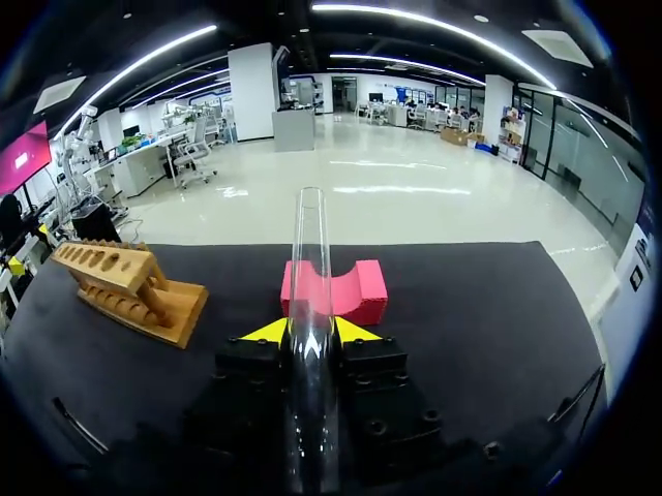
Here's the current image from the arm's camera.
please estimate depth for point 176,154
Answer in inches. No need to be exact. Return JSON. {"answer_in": 103}
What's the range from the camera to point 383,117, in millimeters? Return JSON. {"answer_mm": 5374}
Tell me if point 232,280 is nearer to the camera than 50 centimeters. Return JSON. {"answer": true}
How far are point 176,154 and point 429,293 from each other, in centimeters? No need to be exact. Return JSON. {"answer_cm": 356}
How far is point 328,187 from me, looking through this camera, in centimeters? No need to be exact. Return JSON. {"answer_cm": 232}
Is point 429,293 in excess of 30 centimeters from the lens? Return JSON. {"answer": false}
